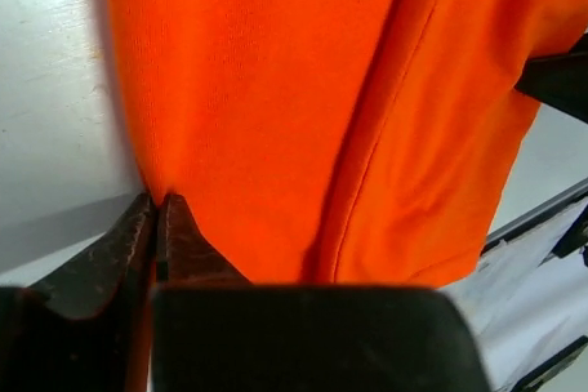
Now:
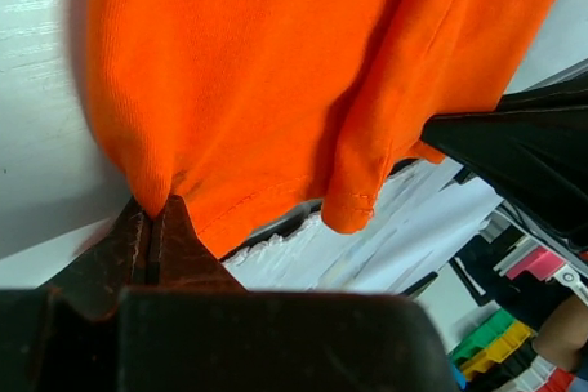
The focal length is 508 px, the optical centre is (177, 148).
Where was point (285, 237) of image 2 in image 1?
hidden
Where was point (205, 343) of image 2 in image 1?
on the gripper
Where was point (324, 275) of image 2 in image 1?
hidden
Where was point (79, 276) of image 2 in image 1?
on the gripper
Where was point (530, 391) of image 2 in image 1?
out of view
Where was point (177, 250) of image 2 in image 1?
on the gripper
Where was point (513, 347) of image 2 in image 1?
out of view
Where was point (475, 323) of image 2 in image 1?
out of view
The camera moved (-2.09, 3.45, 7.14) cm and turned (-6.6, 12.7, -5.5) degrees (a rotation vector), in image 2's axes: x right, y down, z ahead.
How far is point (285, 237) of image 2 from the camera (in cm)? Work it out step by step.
In image 1: hidden, so can't triangulate
Depth ≈ 24.6 cm
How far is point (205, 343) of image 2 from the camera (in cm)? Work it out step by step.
In image 1: it moves with the camera, so can't triangulate
Depth ≈ 3.2 cm
